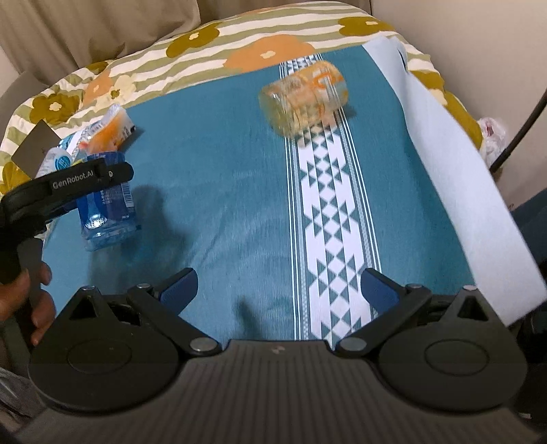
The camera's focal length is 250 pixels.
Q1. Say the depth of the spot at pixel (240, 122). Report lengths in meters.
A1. 0.292 meters.

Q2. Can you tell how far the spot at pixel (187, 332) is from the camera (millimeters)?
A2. 61 millimeters.

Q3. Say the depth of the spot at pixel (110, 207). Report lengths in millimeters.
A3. 181 millimeters.

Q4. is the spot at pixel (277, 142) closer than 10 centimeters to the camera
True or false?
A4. False.

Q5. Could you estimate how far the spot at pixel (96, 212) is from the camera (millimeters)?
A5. 174 millimeters.

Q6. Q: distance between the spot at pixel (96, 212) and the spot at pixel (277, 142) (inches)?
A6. 7.5 inches.

